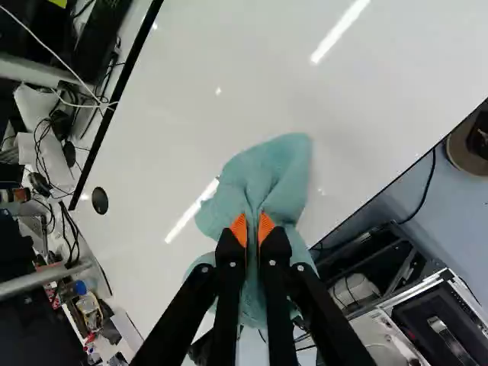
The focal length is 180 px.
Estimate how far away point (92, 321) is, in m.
0.722
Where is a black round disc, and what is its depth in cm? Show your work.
Position in the image: (99, 196)
Opposite edges: (99, 187), (99, 213)
Size in pixels = 213 - 187 = 26 px
Physical size ≈ 8.5 cm
Distance = focal length × physical size / size in pixels = 180 × 8.5 / 26 = 58.8 cm
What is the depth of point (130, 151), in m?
0.483
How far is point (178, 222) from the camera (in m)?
0.433
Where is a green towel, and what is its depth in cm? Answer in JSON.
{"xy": [264, 178], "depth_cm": 19.9}
